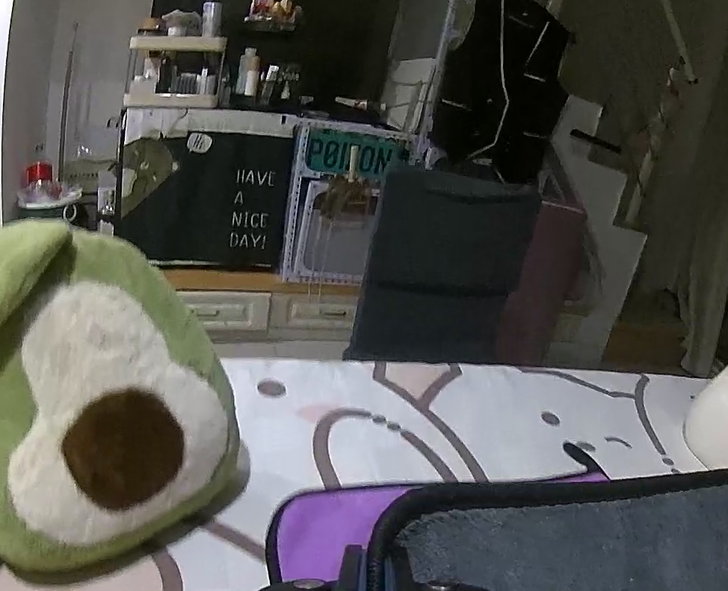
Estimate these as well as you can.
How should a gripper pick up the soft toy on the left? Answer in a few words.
Squeeze it gently around its sides
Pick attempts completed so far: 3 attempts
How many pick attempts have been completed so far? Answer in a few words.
3 attempts
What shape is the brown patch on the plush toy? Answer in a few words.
Round
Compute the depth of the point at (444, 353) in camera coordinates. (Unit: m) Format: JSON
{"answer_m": 1.31}
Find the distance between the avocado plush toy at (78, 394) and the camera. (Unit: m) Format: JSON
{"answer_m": 0.25}
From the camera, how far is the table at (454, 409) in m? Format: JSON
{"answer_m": 0.48}
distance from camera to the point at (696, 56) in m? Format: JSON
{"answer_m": 2.39}
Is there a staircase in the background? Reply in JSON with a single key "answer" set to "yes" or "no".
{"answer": "yes"}
